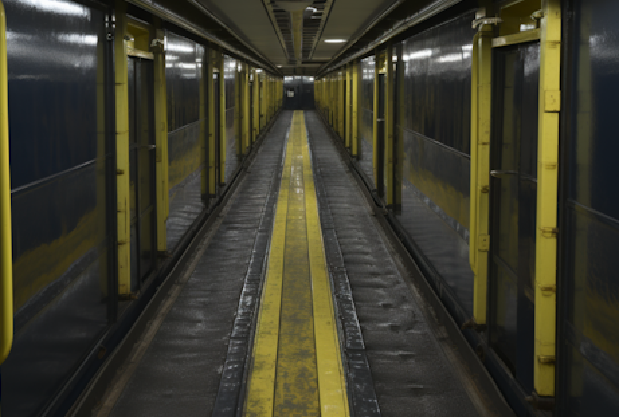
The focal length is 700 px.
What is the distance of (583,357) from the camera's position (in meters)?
3.44

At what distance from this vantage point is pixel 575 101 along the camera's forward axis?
3437 mm

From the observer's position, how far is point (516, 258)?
4.74m

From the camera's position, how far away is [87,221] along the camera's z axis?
4.74 metres

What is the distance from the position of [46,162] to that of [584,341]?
2945mm

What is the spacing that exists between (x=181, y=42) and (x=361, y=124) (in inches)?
345

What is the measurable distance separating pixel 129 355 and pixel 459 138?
326cm

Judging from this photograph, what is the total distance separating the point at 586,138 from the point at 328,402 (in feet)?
7.89

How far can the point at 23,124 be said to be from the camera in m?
3.46

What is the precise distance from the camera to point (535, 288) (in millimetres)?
3906

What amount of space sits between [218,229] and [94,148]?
18.6 ft

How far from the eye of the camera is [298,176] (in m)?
16.3

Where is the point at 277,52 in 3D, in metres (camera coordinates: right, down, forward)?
(-0.85, -4.10, 18.37)

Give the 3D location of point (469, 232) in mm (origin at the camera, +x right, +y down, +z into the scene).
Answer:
(1189, 180, 5257)

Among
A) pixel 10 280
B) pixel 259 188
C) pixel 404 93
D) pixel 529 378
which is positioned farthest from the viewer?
pixel 259 188

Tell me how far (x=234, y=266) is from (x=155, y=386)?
3446 millimetres

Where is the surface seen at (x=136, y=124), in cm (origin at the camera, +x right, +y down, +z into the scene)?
(-156, -76, 626)

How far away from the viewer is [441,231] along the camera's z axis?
6.83 m

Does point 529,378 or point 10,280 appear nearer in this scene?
point 10,280

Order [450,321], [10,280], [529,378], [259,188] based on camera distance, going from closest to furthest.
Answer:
1. [10,280]
2. [529,378]
3. [450,321]
4. [259,188]

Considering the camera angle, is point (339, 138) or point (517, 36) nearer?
point (517, 36)

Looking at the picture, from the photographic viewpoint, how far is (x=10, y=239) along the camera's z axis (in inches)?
114

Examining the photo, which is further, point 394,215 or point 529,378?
point 394,215
